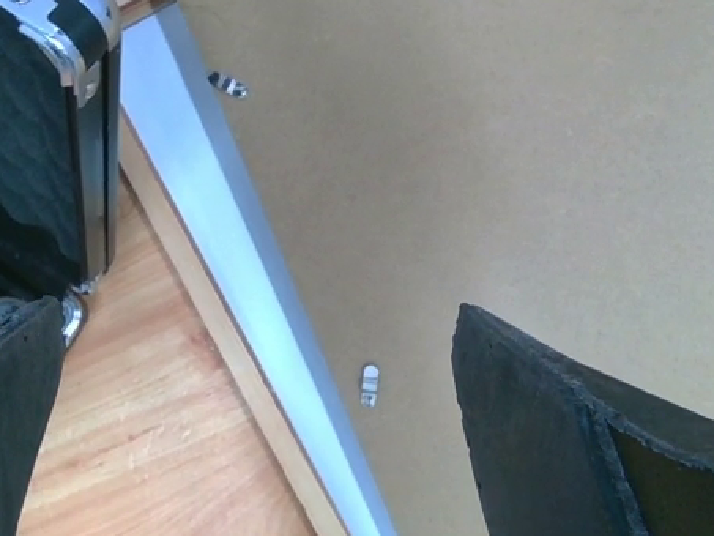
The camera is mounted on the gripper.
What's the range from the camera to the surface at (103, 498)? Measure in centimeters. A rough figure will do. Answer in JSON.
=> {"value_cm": 39}
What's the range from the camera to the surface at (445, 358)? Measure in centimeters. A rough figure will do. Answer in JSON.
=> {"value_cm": 36}
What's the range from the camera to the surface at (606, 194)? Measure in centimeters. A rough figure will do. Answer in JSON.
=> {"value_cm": 34}
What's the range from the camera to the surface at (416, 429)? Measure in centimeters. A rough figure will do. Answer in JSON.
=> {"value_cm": 37}
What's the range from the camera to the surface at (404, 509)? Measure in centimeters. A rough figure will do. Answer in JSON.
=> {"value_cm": 37}
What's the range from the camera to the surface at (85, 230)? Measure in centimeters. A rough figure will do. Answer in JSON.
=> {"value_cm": 27}
